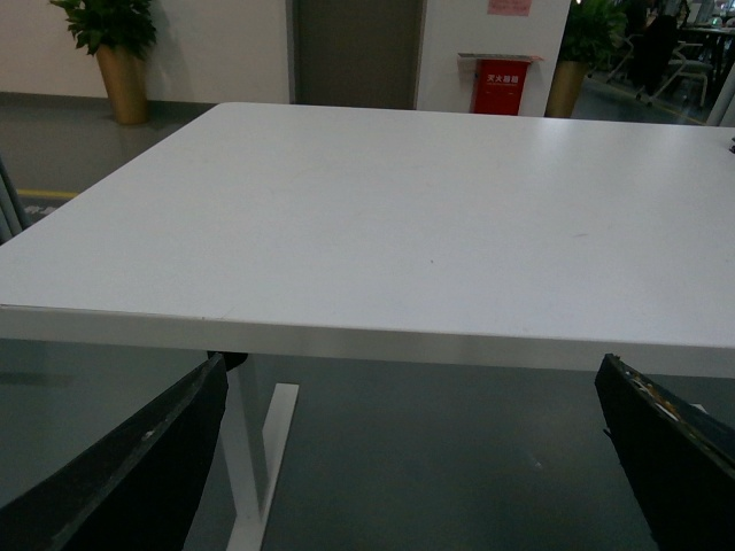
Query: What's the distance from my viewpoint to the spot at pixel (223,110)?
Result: The depth is 78.7 centimeters.
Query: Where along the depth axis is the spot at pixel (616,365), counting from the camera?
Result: Its depth is about 9.2 centimeters.
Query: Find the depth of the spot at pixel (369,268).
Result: Depth: 33.8 centimeters.
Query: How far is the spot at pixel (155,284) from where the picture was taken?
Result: Approximately 30.9 centimeters.
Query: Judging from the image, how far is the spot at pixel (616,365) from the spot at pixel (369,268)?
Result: Looks like 25.2 centimeters.
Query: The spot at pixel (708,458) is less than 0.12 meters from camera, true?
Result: yes
